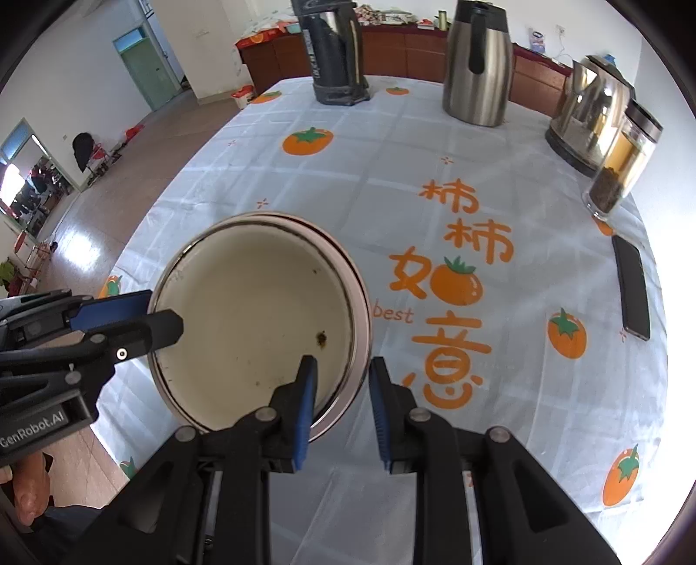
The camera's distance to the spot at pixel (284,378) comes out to 5.9 inches.
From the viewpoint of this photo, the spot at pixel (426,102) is 16.9 inches away.
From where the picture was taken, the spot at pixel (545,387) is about 7.8 inches away.
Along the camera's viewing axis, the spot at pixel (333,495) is 7.6 inches out.
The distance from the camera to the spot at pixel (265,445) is 2.7 inches.
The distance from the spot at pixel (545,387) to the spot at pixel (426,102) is 21.8 inches.
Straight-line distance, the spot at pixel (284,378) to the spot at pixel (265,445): 3.2 inches.
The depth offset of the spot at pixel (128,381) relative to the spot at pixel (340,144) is -4.6 inches.
